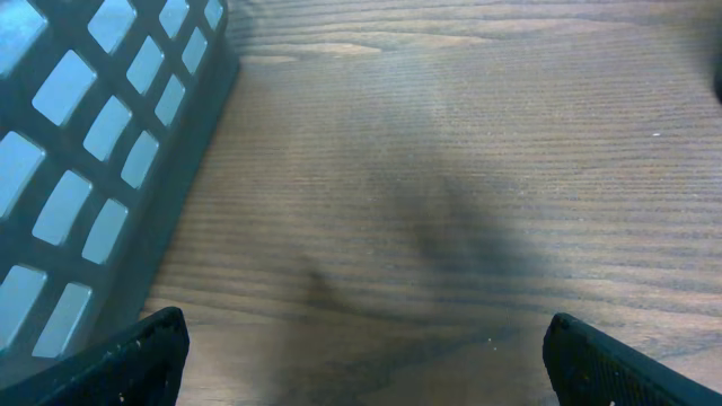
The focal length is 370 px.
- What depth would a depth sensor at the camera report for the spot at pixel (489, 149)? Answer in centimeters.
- 20.2 cm.
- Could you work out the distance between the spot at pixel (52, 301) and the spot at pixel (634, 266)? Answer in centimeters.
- 23.5 cm.
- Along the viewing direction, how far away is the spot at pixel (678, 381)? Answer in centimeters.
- 6.1 cm.
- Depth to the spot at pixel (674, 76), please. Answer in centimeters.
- 20.5 cm.
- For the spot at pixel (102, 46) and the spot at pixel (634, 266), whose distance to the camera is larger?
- The spot at pixel (634, 266).
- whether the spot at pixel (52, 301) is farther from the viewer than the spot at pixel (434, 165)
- No.
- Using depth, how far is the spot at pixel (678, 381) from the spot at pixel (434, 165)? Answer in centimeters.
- 15.1 cm.
